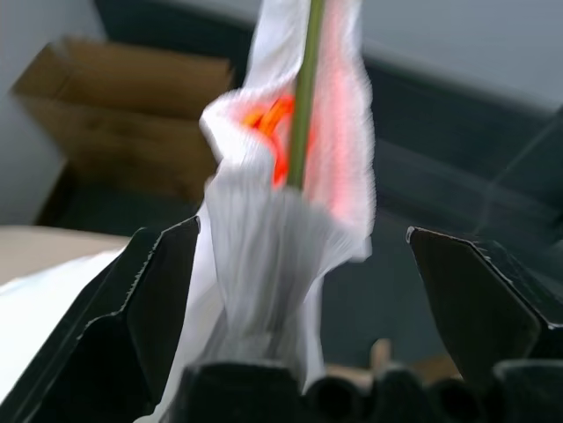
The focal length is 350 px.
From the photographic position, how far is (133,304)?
2.44 inches

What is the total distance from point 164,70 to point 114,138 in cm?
23.3

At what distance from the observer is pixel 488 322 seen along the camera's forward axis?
0.071m

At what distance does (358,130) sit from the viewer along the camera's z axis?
0.417 feet

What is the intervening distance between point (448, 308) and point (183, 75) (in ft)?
2.909

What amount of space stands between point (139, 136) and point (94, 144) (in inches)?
6.50

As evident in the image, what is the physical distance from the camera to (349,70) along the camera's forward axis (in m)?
0.131

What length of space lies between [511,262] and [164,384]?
79 millimetres

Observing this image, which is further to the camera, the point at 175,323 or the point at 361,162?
the point at 361,162

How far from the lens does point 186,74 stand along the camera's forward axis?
2.784ft

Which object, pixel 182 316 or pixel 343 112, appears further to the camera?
pixel 343 112

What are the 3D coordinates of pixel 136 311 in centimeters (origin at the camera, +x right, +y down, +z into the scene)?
(-2.6, 1.9, 6.3)

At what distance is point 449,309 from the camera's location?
0.279 ft

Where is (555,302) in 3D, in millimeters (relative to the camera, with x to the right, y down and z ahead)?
(51, 17, 63)

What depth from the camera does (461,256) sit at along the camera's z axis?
80 millimetres

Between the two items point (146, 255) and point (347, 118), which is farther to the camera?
point (347, 118)

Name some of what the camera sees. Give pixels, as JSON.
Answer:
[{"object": "thin olive-green wire", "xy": [303, 97]}]

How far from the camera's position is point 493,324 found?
0.070m
